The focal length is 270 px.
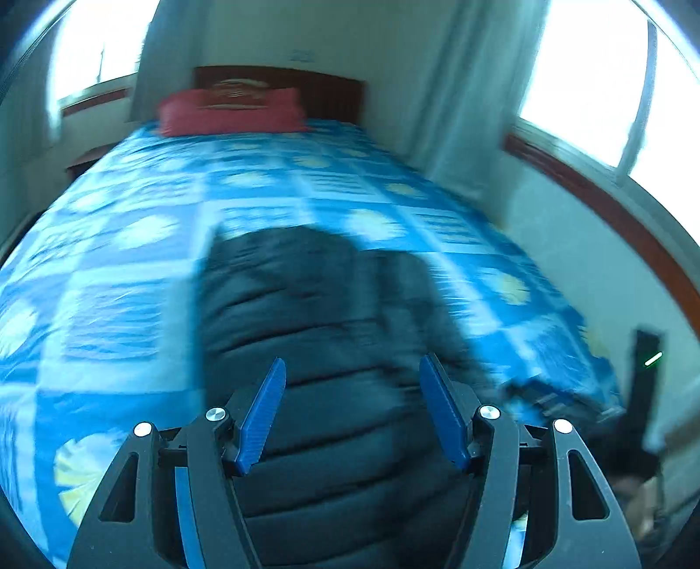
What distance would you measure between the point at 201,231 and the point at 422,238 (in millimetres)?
467

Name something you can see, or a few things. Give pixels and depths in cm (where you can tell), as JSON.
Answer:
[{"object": "black quilted puffer jacket", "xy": [332, 332]}, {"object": "blue patterned bed", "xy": [131, 244], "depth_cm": 34.3}, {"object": "window", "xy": [613, 88]}]

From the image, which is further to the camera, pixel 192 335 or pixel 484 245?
pixel 484 245

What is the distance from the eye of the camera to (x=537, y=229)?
0.636 m

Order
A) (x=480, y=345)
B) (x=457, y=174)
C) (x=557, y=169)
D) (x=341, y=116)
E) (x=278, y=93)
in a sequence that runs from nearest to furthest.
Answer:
(x=480, y=345), (x=557, y=169), (x=457, y=174), (x=278, y=93), (x=341, y=116)

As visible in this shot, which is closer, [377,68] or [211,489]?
[211,489]

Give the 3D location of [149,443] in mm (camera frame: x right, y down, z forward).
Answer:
(-56, 42, 48)

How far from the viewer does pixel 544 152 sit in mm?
563

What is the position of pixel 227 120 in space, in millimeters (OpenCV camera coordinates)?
(-596, -817, 973)

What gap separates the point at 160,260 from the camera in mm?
340

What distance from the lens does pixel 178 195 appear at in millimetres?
492

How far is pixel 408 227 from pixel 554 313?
41.5 cm

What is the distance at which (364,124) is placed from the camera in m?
1.458

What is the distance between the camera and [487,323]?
42.6 cm

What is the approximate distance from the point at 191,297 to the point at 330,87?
5.476 ft

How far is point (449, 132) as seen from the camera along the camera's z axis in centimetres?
69.0

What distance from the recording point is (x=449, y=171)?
74.4 cm

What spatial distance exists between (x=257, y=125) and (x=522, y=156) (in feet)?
3.718
